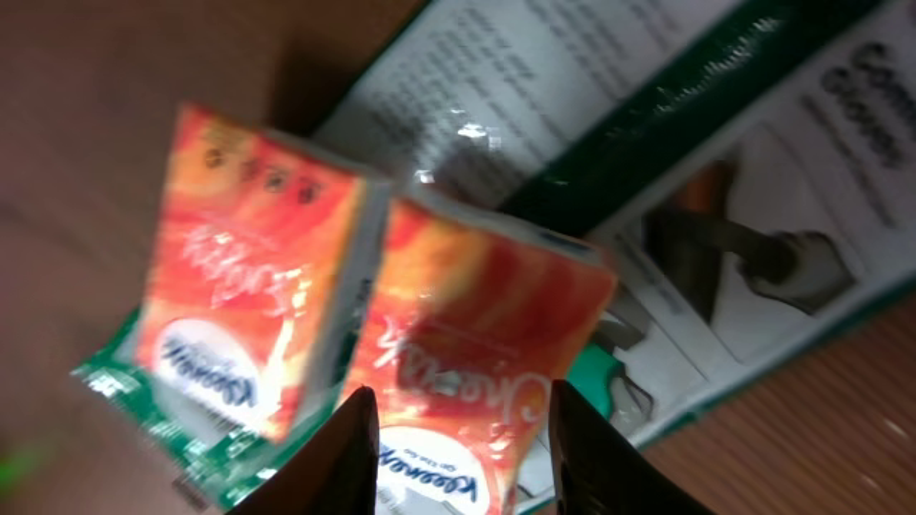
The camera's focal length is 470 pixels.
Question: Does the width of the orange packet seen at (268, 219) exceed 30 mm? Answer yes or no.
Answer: Yes.

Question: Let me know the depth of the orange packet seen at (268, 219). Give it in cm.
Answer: 10.7

